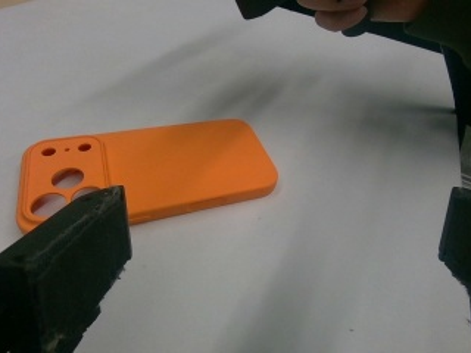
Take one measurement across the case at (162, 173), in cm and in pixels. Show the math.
True size ≈ 15.3 cm
Endpoints: (17, 190), (272, 161)
Size in the image = √((272 − 17)² + (190 − 161)²) = 257 px
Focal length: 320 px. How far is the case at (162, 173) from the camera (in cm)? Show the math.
Distance = focal length × true size ÷ size in the image = 320 × 15.3 ÷ 257 = 19.1 cm
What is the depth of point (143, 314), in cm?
15.2
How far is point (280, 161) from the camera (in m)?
0.245
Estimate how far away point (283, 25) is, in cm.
43.9
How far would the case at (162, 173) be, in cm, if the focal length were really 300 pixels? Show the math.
Distance = focal length × true size ÷ size in the image = 300 × 15.3 ÷ 257 = 17.9 cm
